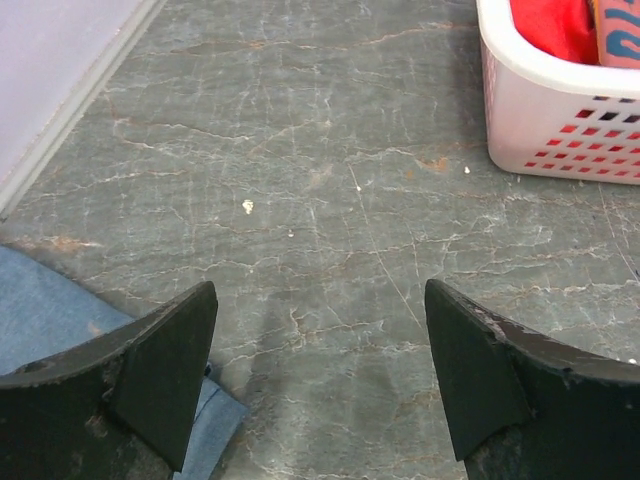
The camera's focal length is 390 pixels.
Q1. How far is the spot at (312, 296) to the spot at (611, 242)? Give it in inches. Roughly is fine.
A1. 7 inches or so.

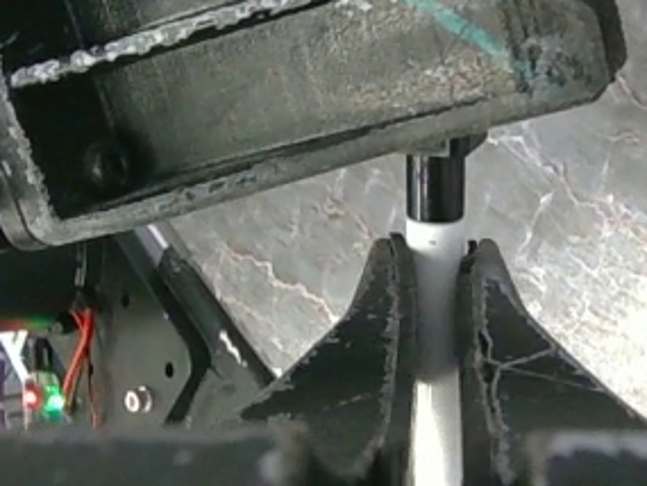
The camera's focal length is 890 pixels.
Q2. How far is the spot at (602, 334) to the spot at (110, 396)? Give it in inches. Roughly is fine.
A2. 9 inches or so.

